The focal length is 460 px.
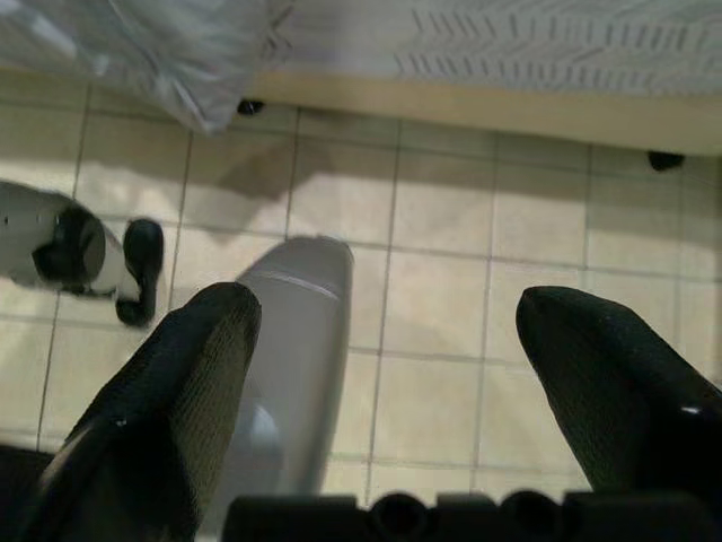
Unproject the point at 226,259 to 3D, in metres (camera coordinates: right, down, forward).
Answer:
(-0.216, -0.016, 0.720)

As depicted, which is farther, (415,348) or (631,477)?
(415,348)

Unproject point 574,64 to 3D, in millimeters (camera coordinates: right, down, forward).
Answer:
(240, -232, 514)

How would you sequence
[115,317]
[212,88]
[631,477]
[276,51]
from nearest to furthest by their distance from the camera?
[631,477] < [212,88] < [276,51] < [115,317]

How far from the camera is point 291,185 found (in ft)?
2.425

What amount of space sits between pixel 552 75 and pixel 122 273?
1.841 ft

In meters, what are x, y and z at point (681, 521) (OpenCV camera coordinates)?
(0.034, 0.027, 0.049)

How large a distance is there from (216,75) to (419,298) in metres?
0.467

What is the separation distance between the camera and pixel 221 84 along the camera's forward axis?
422 millimetres

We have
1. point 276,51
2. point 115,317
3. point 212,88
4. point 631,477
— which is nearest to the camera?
point 631,477

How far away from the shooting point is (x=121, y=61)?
1.570 ft

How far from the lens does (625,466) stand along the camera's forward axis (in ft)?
0.221

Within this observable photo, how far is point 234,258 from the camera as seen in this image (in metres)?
0.722

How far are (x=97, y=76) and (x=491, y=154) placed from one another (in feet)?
1.929

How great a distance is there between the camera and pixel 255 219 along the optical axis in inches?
28.71

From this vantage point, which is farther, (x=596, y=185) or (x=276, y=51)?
(x=596, y=185)

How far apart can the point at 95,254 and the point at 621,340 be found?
48.5cm

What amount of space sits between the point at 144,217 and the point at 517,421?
0.686m

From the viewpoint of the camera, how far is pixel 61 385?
694 mm

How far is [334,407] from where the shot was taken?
0.182m

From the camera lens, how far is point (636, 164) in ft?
2.703

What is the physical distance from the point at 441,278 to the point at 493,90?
1.000ft

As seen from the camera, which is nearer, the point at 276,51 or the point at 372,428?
the point at 276,51
